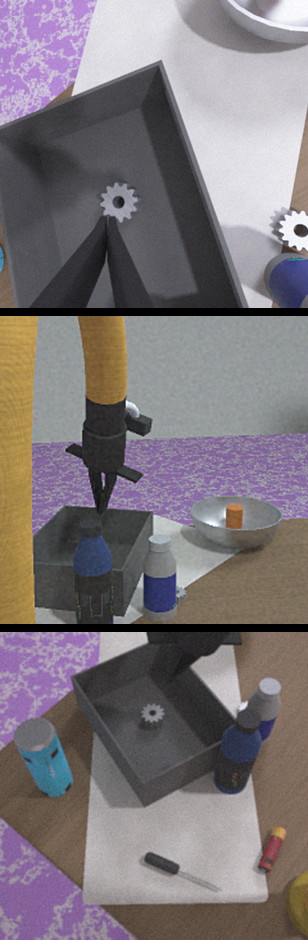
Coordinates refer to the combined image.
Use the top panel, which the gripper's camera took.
Distance the end effector must still advance to come level with the gear at (x=115, y=203)?
About 10.0 cm.
